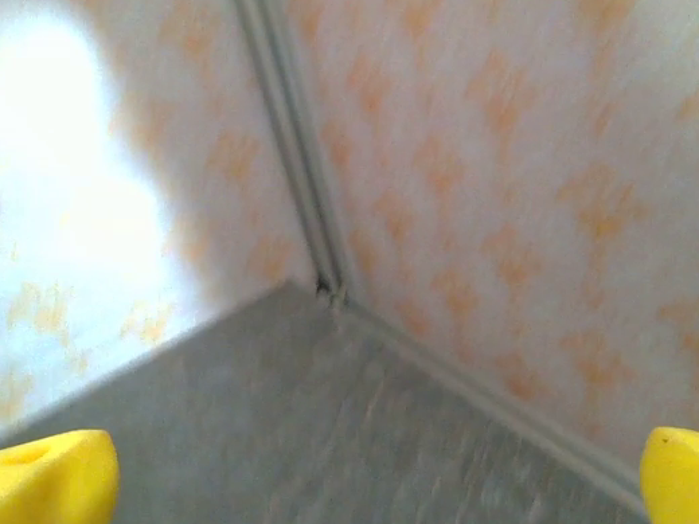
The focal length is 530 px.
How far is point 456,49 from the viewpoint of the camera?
341 millimetres

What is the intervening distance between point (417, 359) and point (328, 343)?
91 millimetres

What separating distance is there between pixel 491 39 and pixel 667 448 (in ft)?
0.94

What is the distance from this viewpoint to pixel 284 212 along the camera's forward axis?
59.9cm

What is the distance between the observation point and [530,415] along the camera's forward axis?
406 millimetres

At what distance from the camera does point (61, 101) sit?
17.70 inches

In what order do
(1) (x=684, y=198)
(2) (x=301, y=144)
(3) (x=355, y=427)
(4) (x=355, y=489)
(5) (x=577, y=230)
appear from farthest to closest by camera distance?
(2) (x=301, y=144), (3) (x=355, y=427), (4) (x=355, y=489), (5) (x=577, y=230), (1) (x=684, y=198)

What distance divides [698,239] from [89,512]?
29.0 cm

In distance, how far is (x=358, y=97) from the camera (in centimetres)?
45.7

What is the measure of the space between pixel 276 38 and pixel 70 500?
0.49m

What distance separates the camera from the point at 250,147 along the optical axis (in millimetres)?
554

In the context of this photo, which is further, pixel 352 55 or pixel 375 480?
pixel 352 55

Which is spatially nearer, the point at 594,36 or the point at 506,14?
the point at 594,36

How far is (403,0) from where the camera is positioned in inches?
14.21

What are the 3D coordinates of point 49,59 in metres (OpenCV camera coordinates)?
(-0.244, -0.165, 0.436)

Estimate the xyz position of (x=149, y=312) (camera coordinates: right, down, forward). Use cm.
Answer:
(-20.3, 5.1, 54.7)

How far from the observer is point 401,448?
38.2cm

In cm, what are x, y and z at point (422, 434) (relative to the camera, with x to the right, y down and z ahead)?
(5.4, 12.8, 38.7)

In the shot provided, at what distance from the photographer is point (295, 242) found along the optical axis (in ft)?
2.03

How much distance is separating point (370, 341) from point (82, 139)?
31.2 cm

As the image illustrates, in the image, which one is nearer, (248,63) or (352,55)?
(352,55)

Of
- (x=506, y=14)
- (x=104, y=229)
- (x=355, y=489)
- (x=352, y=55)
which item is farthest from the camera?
(x=104, y=229)

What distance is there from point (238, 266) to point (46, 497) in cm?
51.6
